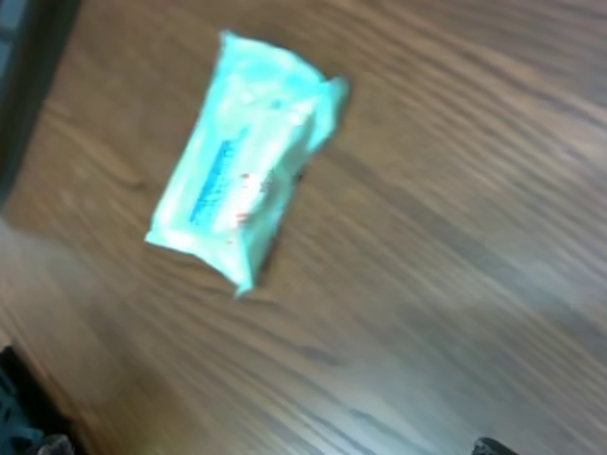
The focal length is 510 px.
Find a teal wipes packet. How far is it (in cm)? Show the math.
Pixel: (271, 102)
Edge pixels: (210, 262), (289, 52)
Size in pixels = √((289 - 210)² + (262 - 52)²) = 224 px
Actual size ≈ 11.9 cm
Distance = focal length · actual size / size in pixels = 510 · 11.9 / 224 = 27.1 cm
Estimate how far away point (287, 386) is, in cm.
29.4
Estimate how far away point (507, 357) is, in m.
0.229
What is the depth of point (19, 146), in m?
0.413
